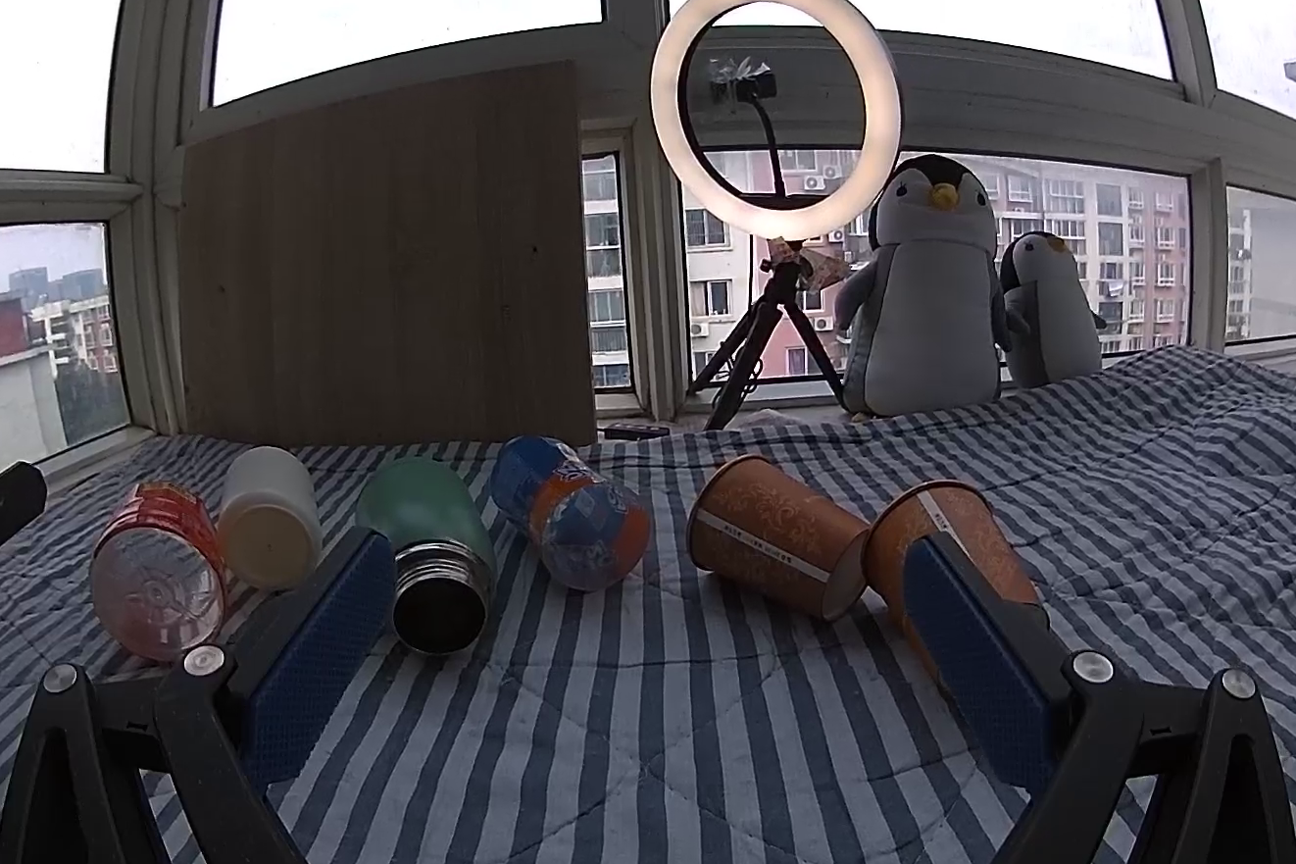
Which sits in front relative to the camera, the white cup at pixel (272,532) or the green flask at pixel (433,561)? the green flask
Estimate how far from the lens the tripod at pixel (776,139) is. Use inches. 23.0in
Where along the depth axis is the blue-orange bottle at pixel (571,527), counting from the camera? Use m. 0.309m
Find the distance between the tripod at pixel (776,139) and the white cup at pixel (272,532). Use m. 0.562m
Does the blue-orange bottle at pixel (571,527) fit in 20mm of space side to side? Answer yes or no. no
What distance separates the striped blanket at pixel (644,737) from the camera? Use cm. 20.5cm
